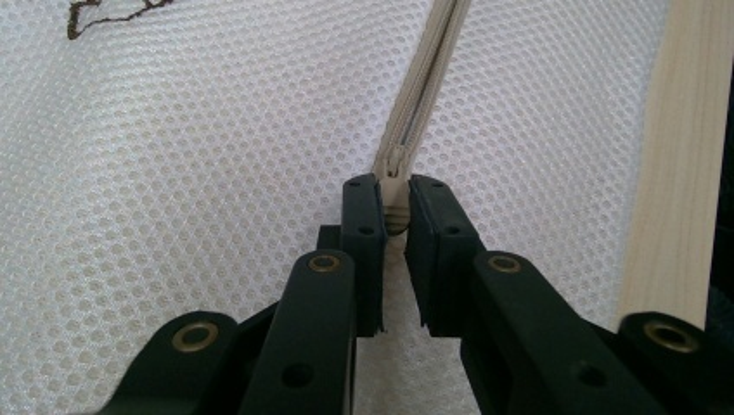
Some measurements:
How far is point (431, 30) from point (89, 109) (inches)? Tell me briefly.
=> Estimated: 4.7 inches.
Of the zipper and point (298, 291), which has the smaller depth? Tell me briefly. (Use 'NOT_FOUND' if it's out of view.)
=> Should be point (298, 291).
